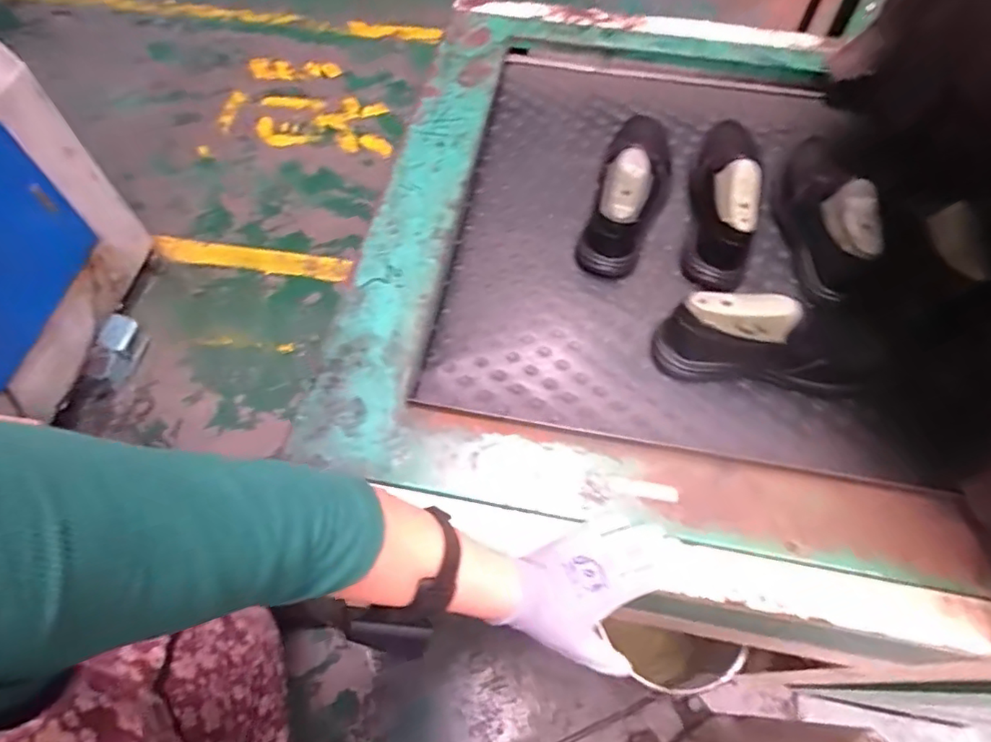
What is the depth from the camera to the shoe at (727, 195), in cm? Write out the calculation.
Edges: (732, 120), (716, 291)
Real span parallel to the image plane ≈ 24.1 cm
Apparent span = sqrt((732 - 716)^2 + (291 - 120)^2) = 172 px
Focal length ≈ 560 px
Depth = focal length * real span / apparent span = 560 * 24.1 / 172 = 78.5 cm
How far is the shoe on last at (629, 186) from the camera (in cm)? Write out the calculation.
Edges: (652, 117), (603, 278)
Real span parallel to the image plane ≈ 23.6 cm
Apparent span = sqrt((652 - 603)^2 + (278 - 117)^2) = 168 px
Depth = focal length * real span / apparent span = 560 * 23.6 / 168 = 78.7 cm
